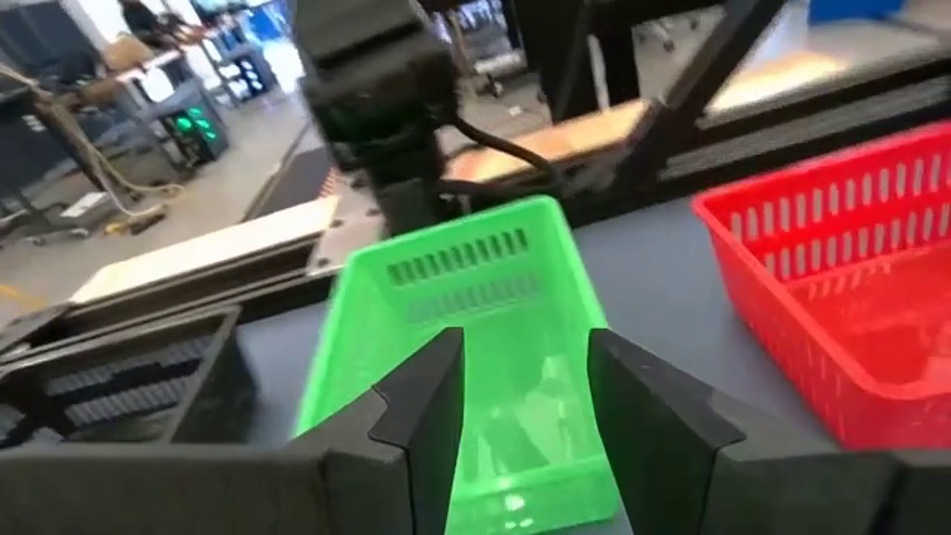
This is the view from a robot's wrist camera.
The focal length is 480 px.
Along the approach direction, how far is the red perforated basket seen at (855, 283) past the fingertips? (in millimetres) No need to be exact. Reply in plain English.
109 mm ahead.
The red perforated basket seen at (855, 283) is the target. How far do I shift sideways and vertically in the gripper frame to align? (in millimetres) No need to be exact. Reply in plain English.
The gripper should go 163 mm to the right and 24 mm down.
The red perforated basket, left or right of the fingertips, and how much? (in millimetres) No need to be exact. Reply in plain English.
Estimate: 163 mm to the right.
